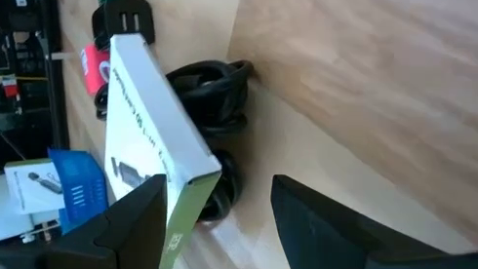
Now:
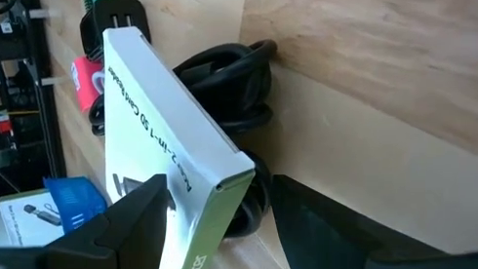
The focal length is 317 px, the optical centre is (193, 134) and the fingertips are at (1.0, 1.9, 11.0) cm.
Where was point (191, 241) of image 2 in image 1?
[169, 222]
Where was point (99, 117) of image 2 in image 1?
[102, 103]
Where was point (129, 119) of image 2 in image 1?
[127, 115]
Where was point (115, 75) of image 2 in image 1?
[118, 76]
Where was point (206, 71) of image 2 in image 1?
[194, 82]
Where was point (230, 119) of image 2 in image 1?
[210, 125]
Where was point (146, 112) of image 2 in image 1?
[141, 113]
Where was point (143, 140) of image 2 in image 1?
[138, 134]
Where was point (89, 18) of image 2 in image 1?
[100, 12]
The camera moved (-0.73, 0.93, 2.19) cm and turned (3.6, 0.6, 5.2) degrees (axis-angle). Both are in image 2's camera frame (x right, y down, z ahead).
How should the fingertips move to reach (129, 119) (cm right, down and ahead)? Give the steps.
In image 1: (127, 115)
Lens distortion: small
Corrected for the turn = (127, 115) rotated by (-3.6, -0.6, -5.2) degrees = (123, 141)
Disparity in y = 141 - 119 = 22 px
Pixels from centre = 141 - 134 = 7 px
Depth = (focal length · move down - pixels from centre · move ahead) / disparity = (317 · 0.93 - 7 · 2.19) / 22 = (294.81 - 15.33) / 22 = 279.48 / 22 = 12.7 cm
Right of the camera = (x - centre x) · depth / focal length = (129 - 193) · 12.7 / 317 = -2.6 cm
Down from the camera = (y - centre y) · depth / focal length = (119 - 134) · 12.7 / 317 = -0.6 cm
From the fingertips = (right, down, depth) - fingertips = (-2.6, -0.6, 12.7) - (1.0, 1.9, 11.0) = (-3.6, -2.5, 1.7) cm
Would the fingertips close on that exact spot? no
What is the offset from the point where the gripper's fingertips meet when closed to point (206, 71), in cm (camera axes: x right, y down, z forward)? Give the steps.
In image 1: (194, 82)
Lens distortion: small
Corrected for the turn = (194, 82) rotated by (-3.6, -0.6, -5.2) degrees = (187, 103)
Disparity in y = 103 - 71 = 32 px
Pixels from centre = 103 - 134 = -31 px
Depth = (focal length · move down - pixels from centre · move ahead) / disparity = (317 · 0.93 - (-31) · 2.19) / 32 = (294.81 - (-67.89)) / 32 = 362.7 / 32 = 11.3 cm
Right of the camera = (x - centre x) · depth / focal length = (206 - 193) · 11.3 / 317 = 0.5 cm
Down from the camera = (y - centre y) · depth / focal length = (71 - 134) · 11.3 / 317 = -2.2 cm
From the fingertips = (right, down, depth) - fingertips = (0.5, -2.2, 11.3) - (1.0, 1.9, 11.0) = (-0.5, -4.1, 0.3) cm
Would the fingertips close on that exact spot? no
